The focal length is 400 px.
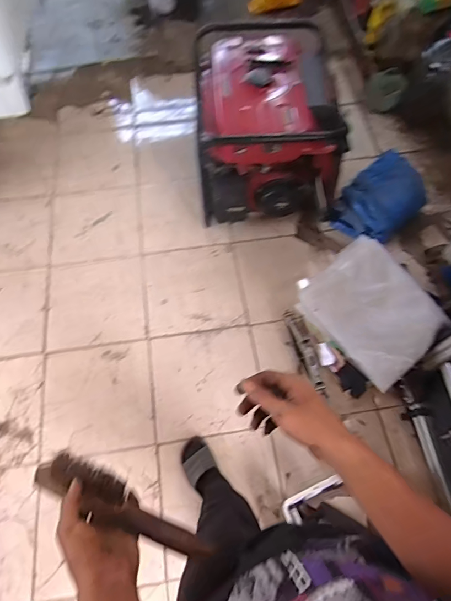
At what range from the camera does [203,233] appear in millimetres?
1785

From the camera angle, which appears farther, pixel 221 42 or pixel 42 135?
pixel 42 135

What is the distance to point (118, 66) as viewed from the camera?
213.1cm

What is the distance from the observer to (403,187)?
5.801 ft

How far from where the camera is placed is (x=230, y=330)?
1.643 meters

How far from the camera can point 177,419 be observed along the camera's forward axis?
57.52 inches

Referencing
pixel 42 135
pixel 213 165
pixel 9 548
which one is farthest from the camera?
pixel 42 135

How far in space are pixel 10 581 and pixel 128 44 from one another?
8.153ft

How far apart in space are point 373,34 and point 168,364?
197.5 cm

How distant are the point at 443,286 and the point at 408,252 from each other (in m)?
0.204

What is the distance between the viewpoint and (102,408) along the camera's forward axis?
149.7cm

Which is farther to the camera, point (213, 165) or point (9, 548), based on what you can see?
point (213, 165)

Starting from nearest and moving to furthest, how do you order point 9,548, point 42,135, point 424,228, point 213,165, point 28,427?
1. point 9,548
2. point 28,427
3. point 213,165
4. point 424,228
5. point 42,135

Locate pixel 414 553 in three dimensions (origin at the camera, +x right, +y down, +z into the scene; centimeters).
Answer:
(19.1, 25.6, 40.9)

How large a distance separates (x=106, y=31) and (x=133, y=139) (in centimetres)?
68.9

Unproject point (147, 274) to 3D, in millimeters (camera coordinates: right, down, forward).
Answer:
(-335, -110, 1736)

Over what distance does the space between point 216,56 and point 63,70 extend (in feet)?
3.524

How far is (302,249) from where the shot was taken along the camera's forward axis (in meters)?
1.809

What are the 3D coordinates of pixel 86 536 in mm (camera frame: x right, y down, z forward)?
(-145, 246, 422)

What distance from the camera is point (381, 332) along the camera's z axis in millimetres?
1284

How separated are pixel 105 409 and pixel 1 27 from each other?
4.013 feet

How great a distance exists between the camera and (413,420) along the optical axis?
1350mm

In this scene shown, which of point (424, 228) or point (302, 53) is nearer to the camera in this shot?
point (302, 53)
